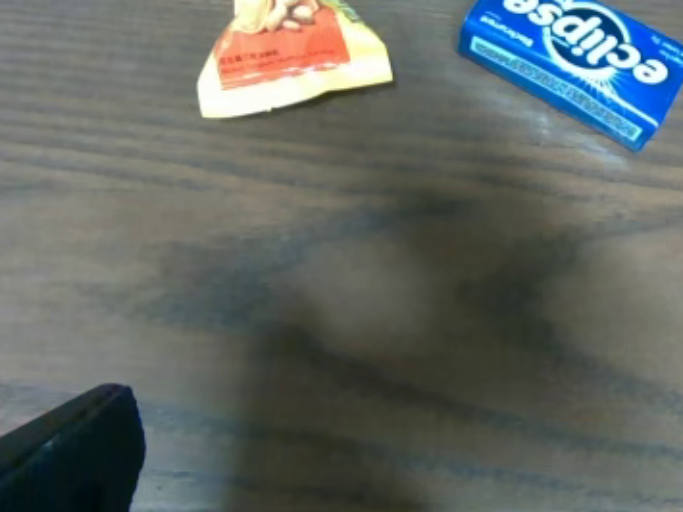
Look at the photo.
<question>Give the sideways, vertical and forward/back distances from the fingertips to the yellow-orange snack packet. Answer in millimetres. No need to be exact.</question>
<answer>Left by 42mm / up by 24mm / forward by 140mm.</answer>
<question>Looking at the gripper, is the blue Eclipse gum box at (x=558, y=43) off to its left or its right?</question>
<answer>Right.</answer>
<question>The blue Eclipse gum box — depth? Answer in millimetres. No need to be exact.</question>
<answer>Approx. 215mm.</answer>
